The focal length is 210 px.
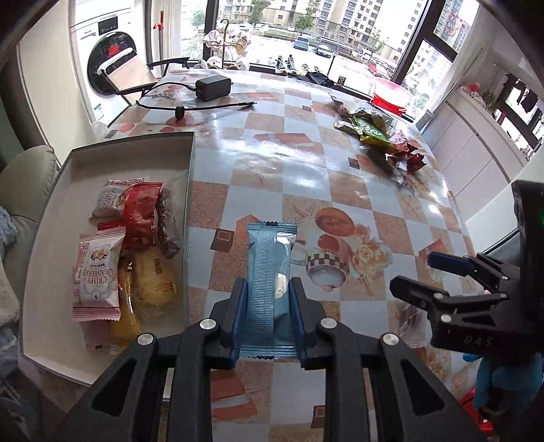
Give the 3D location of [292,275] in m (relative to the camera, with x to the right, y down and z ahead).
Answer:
(0.025, 0.043, 0.208)

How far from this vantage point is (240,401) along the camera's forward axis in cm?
13.9

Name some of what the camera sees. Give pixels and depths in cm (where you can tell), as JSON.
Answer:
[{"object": "blue snack bar", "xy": [270, 289], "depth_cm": 11.5}, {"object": "checkered table", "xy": [306, 183], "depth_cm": 27.0}, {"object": "snack box", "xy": [44, 258]}]

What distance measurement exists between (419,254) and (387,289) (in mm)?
93

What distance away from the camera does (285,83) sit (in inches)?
17.33

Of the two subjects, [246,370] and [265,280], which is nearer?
[265,280]

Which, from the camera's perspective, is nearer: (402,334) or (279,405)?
(279,405)

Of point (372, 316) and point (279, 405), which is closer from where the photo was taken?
point (279, 405)

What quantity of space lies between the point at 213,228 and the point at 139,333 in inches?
5.15

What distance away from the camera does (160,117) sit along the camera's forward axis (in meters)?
0.306

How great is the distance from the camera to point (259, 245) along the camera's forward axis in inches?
5.32

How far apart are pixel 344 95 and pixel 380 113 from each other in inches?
5.47

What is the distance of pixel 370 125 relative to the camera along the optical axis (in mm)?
390

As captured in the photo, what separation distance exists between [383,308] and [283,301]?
0.538 feet

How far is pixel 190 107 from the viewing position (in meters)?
0.329

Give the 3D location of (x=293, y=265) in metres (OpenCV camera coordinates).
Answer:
(0.027, 0.034, 0.213)

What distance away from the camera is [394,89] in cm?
117.7

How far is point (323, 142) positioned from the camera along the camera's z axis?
32.6 centimetres
